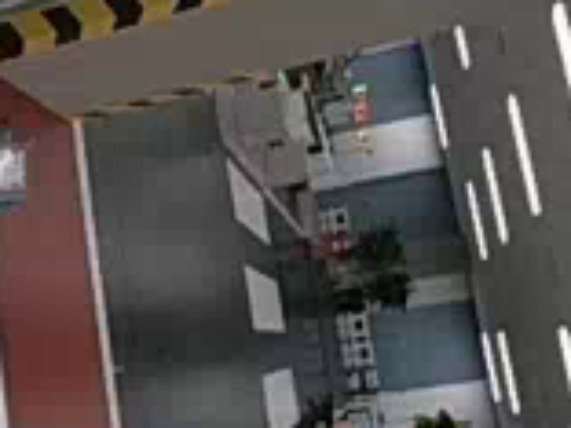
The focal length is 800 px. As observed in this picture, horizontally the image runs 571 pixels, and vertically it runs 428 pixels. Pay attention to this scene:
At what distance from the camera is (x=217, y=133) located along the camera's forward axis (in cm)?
683.8

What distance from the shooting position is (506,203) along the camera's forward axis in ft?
33.105

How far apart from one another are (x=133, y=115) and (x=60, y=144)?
133.2cm

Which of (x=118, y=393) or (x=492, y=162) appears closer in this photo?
(x=118, y=393)

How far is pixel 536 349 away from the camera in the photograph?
10.034 m

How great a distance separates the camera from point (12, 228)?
8.083 feet

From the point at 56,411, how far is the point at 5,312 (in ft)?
1.426

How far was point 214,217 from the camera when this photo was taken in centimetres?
596.9

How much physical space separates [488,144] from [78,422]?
315.67 inches

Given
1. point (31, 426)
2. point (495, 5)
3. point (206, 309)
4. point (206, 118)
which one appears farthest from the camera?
point (206, 118)

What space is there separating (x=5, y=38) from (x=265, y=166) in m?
6.325

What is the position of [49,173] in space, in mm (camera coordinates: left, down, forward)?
(876, -152, 2858)

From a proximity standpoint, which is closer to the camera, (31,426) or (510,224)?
(31,426)

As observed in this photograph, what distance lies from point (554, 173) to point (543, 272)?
6.045 feet

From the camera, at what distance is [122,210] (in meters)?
3.775

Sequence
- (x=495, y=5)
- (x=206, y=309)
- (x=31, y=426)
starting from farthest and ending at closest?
(x=206, y=309), (x=495, y=5), (x=31, y=426)

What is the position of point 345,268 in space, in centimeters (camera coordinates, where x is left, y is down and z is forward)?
(-79.9, 80.0, 1188.9)

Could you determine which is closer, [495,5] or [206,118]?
[495,5]

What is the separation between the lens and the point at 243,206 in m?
7.390

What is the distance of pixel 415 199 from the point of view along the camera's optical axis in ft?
37.922

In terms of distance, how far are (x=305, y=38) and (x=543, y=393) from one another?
336.21 inches

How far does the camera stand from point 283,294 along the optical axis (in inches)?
359.59

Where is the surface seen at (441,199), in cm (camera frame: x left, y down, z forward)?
(-202.7, -18.7, 1155.8)
